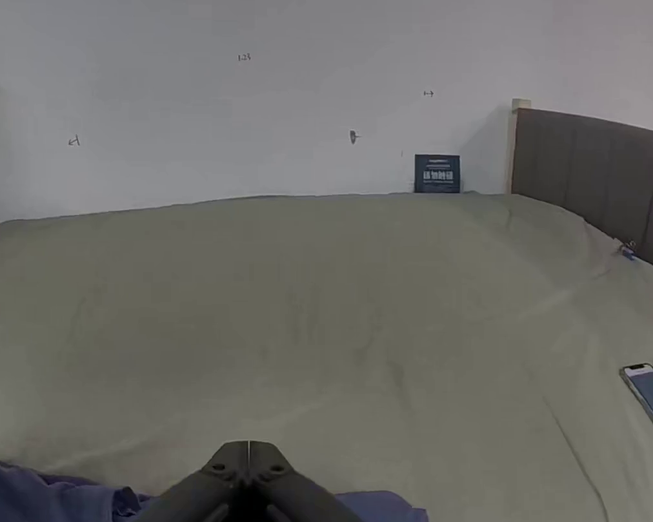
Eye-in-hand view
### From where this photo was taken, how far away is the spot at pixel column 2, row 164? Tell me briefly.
101.2 centimeters from the camera.

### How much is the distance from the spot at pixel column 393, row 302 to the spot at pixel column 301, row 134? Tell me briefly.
Straight line: 80.9 centimeters.

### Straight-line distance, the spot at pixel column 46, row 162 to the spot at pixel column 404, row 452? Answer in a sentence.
I'd say 143.5 centimeters.

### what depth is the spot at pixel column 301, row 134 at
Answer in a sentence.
It's 117.3 centimeters away.

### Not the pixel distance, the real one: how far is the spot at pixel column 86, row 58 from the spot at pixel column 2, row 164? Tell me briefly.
Around 55.7 centimeters.

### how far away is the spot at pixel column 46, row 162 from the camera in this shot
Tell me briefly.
Estimated at 105.3 centimeters.

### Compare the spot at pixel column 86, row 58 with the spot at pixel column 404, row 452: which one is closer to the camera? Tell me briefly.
the spot at pixel column 404, row 452

